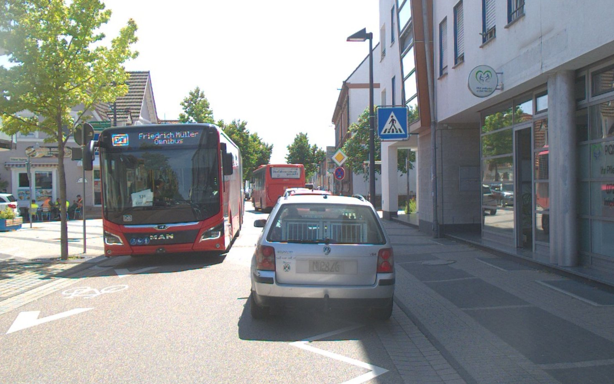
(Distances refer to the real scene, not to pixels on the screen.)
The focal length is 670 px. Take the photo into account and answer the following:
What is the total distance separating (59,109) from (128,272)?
4958 millimetres

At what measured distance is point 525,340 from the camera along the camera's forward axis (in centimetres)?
664

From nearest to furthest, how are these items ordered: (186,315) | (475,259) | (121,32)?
(186,315) < (475,259) < (121,32)

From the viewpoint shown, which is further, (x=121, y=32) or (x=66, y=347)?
(x=121, y=32)

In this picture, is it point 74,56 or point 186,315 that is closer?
point 186,315

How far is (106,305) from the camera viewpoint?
942 centimetres

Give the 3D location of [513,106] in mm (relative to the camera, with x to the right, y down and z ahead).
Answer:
(4346, -1715, 14021)

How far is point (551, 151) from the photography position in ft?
36.3

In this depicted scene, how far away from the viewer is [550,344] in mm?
6493

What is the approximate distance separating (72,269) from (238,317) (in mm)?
7185

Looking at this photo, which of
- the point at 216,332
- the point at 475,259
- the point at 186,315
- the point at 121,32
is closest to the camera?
the point at 216,332

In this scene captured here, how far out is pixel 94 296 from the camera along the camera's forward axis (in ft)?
34.0

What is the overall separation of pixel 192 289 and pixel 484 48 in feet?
26.5

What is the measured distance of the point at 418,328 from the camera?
756 cm

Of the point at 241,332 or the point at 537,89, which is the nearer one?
the point at 241,332

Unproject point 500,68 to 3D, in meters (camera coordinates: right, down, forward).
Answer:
(3.89, -2.37, 13.43)

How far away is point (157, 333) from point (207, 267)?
20.8 ft

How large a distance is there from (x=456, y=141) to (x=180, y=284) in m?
10.6

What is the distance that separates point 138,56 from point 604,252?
36.9ft

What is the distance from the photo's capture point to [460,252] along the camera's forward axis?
1518 centimetres

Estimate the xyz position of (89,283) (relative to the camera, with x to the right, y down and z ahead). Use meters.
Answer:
(-3.81, 1.52, 11.95)

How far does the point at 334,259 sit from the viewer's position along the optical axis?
23.9 ft

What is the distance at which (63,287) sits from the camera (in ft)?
38.1
